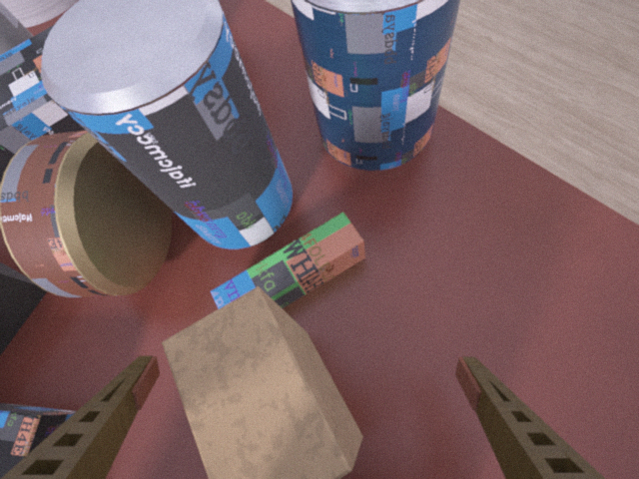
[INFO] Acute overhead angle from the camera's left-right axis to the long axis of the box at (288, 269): 30°
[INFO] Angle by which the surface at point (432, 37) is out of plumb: 0°
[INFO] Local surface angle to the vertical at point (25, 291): 0°
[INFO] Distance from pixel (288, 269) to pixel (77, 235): 9.3 centimeters
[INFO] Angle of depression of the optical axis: 65°
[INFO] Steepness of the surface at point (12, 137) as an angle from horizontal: 90°
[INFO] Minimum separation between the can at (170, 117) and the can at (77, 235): 1.0 centimeters
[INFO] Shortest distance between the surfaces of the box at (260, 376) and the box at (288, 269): 1.8 centimeters
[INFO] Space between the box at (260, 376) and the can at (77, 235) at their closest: 6.6 centimeters
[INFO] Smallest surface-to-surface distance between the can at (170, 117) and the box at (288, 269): 2.1 centimeters
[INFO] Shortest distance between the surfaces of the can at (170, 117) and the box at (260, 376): 5.9 centimeters
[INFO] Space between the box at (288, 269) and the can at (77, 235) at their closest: 4.0 centimeters
